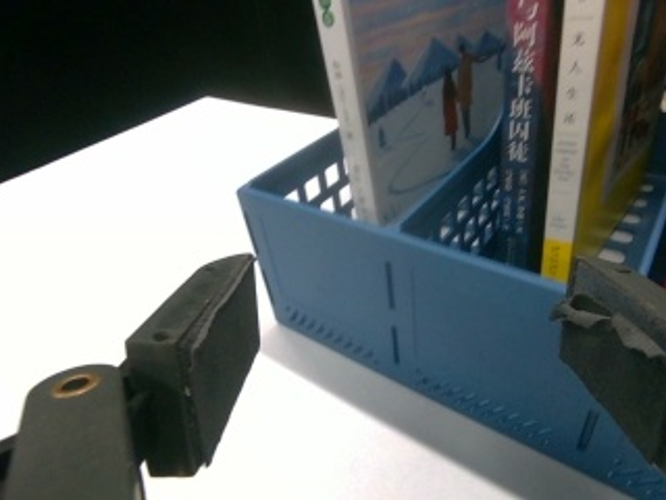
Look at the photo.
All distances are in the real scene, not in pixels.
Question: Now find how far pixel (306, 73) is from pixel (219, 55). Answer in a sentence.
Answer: The distance is about 289 mm.

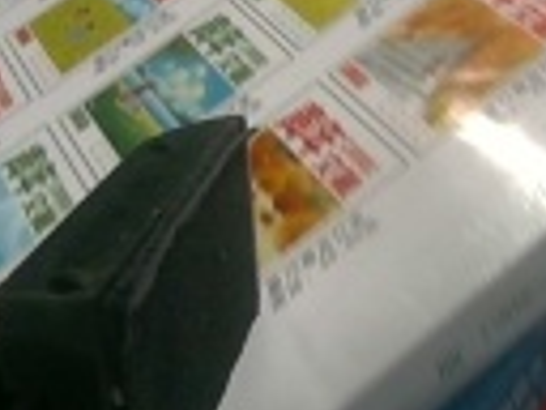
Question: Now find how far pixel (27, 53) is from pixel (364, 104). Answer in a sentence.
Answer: The distance is about 83 mm.

